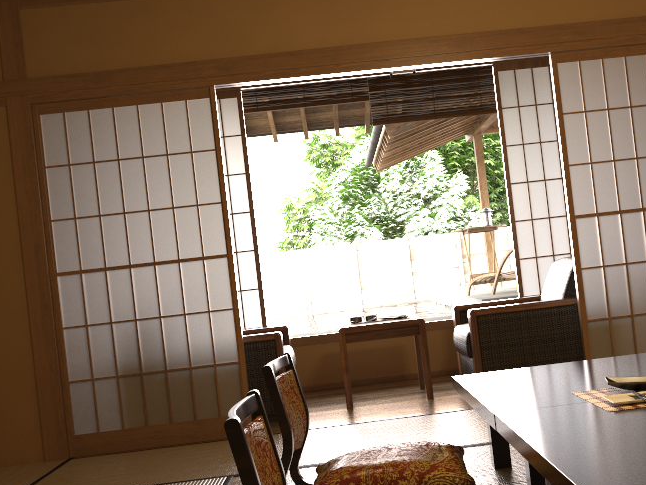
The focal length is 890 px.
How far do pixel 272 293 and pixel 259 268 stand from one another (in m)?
6.11

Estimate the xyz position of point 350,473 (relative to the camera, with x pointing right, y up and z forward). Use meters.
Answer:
(0.09, -0.78, 2.97)

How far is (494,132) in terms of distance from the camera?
11.2 m

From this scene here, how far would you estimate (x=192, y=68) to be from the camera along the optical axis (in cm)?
495

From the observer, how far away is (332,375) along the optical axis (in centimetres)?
656

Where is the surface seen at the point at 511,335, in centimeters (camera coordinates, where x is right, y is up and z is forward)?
(113, -56, 523)

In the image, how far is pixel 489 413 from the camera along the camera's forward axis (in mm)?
2679

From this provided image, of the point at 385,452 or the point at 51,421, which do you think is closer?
the point at 385,452

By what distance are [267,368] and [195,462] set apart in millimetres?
1554

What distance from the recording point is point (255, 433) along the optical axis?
7.17ft

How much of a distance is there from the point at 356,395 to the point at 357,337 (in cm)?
70

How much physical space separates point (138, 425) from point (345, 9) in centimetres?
444

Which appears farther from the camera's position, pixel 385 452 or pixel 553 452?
pixel 385 452

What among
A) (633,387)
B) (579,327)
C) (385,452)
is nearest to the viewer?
(633,387)

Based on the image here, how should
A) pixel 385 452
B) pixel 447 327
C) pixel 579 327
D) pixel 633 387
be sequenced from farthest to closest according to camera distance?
pixel 447 327 → pixel 579 327 → pixel 385 452 → pixel 633 387

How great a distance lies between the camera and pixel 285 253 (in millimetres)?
12707

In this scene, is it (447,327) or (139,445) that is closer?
(139,445)

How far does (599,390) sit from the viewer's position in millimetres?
2763

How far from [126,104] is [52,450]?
6.30 feet

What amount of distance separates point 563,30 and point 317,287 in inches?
319

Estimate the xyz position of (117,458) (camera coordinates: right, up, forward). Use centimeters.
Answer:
(-107, -113, 472)

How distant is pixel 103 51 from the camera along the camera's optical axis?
16.3ft

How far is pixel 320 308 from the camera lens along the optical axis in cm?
1267
